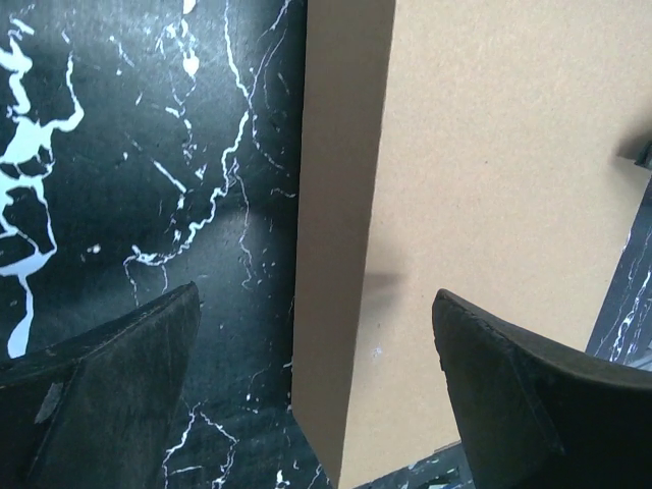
Operator: Which way should the end effector shift to line up with the cardboard located at (470, 124), left or right?
Robot: For the cardboard located at (470, 124), it's right.
Operator: What's the depth of the cardboard located at (470, 124) in this frame (millimeters)?
Robot: I'd estimate 150 millimetres.
